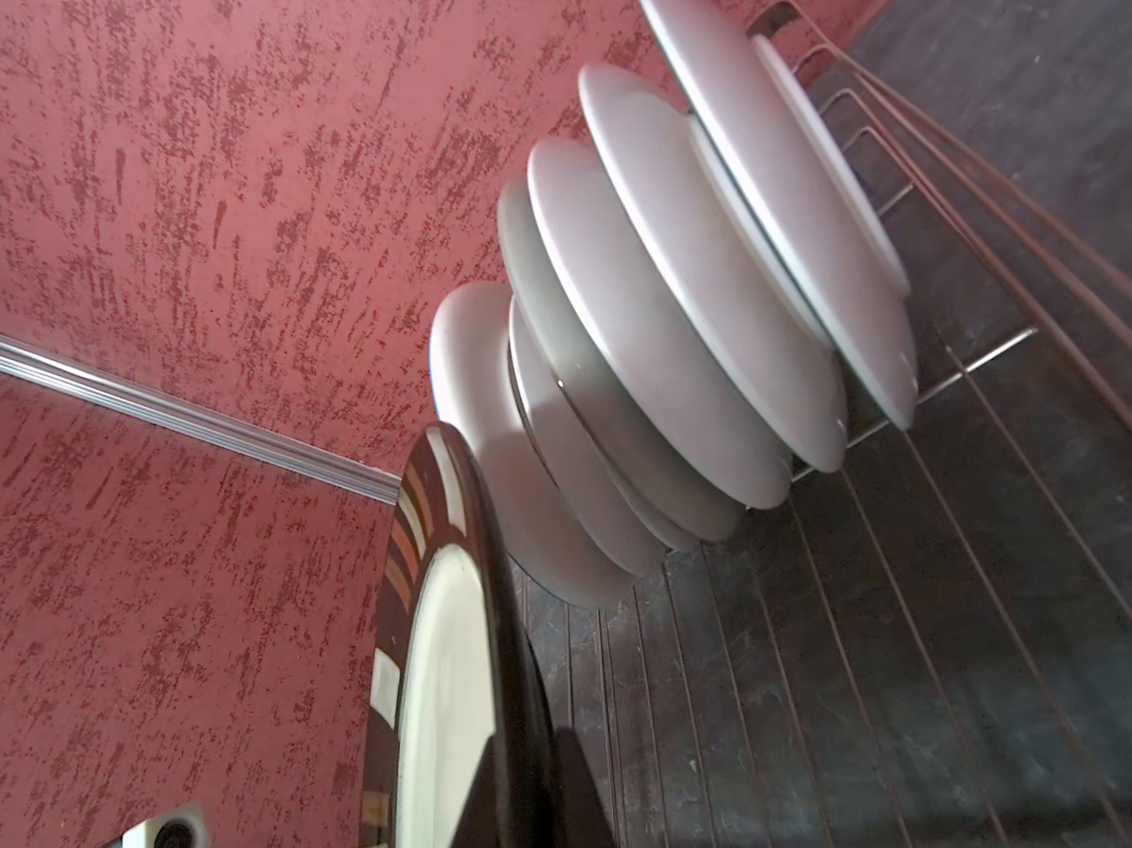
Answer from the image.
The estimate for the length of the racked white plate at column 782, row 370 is 0.170 metres.
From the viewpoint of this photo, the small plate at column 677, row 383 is 0.193 metres away.
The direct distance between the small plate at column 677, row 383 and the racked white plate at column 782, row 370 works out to 0.035 metres.
